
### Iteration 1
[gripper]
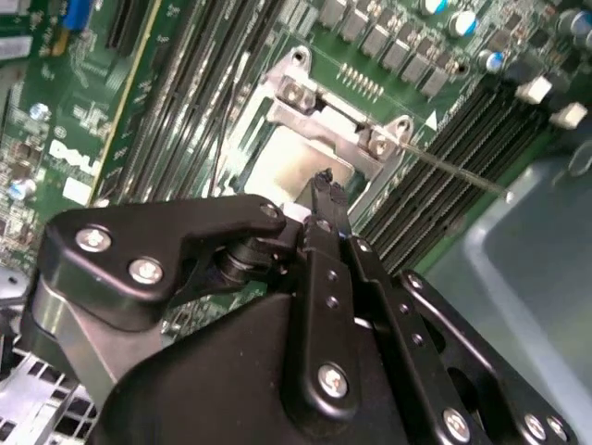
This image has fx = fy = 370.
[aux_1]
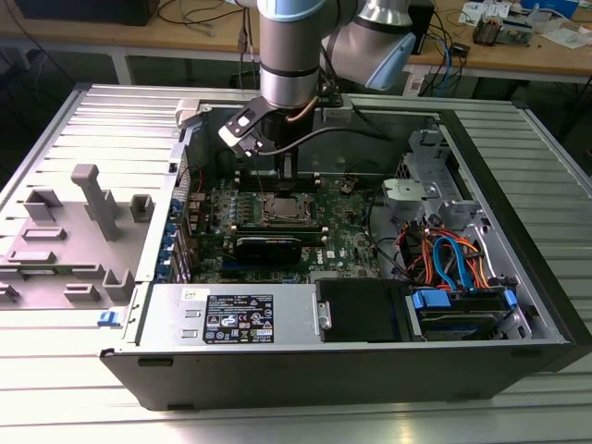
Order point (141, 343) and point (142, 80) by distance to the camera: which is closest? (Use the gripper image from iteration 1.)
point (141, 343)
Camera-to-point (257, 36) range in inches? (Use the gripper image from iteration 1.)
5.9

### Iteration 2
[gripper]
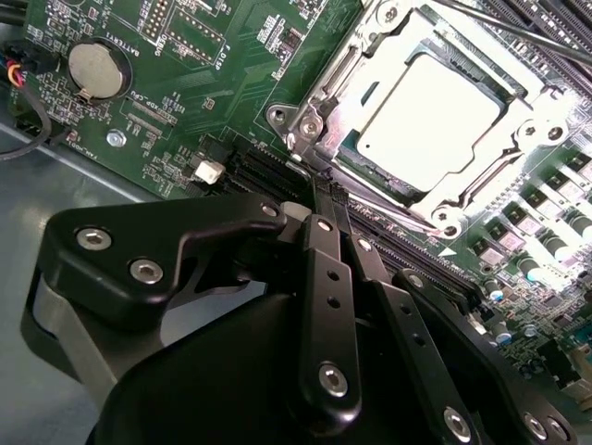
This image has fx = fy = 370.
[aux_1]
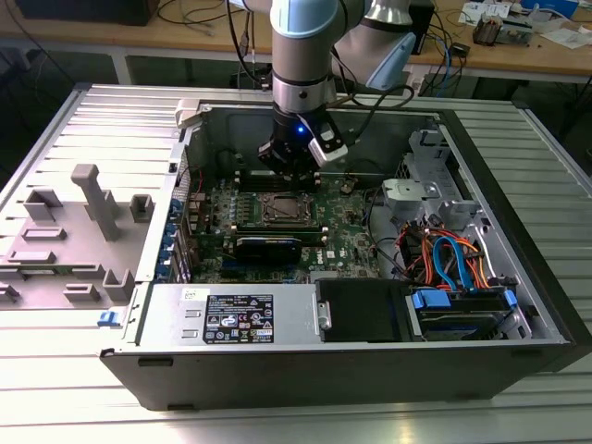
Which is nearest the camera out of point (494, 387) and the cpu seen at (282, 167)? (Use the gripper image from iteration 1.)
point (494, 387)
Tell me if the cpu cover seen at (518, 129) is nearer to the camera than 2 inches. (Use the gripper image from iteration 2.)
No.
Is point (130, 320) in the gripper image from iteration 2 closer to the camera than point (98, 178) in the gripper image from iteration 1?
Yes.
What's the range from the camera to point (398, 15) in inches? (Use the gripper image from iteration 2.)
4.8
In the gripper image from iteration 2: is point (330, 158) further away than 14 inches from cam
No.
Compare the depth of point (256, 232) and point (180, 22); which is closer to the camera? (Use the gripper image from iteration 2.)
point (256, 232)
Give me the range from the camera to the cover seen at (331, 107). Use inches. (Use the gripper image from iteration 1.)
6.3
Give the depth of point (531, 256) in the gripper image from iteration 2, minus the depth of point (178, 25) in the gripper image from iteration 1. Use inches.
1.1
